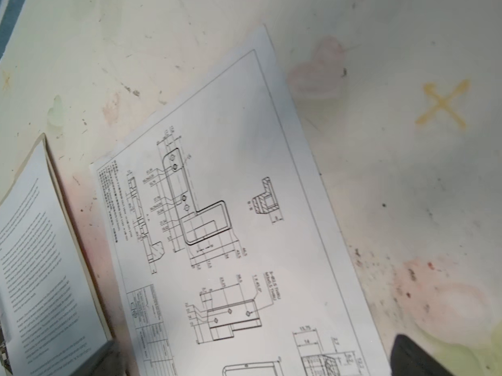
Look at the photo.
Going 10 centimeters along the direction the fingers point: short of the drawing sheet located at (258, 347) still? no
In which direction and by how much should the end effector translate sideways to align with the drawing sheet located at (258, 347)? Report lengths in centimetres. right by 0.6 centimeters
